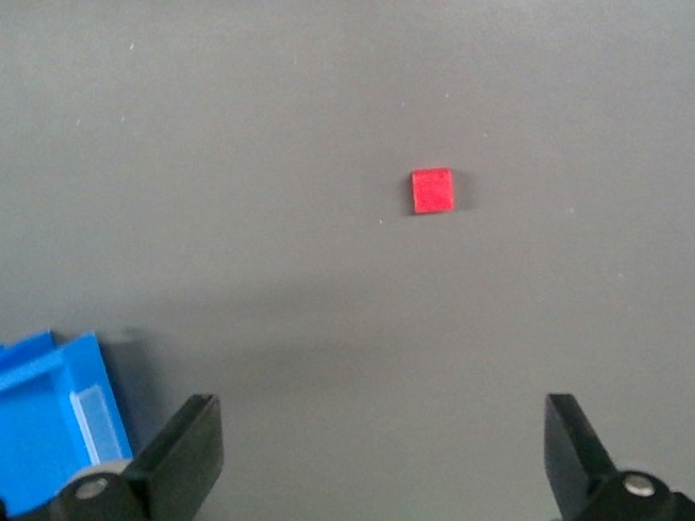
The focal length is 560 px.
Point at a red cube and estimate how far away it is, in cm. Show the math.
Location: (431, 185)
Edge pixels: (433, 169), (433, 212)
Span in pixels = 212 - 169 = 43 px
Physical span ≈ 4.2 cm
Distance from the camera = focal length * physical span / span in pixels = 560 * 4.2 / 43 = 54.7 cm
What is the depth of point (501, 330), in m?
0.581
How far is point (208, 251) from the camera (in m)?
0.561
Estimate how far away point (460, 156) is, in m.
0.546
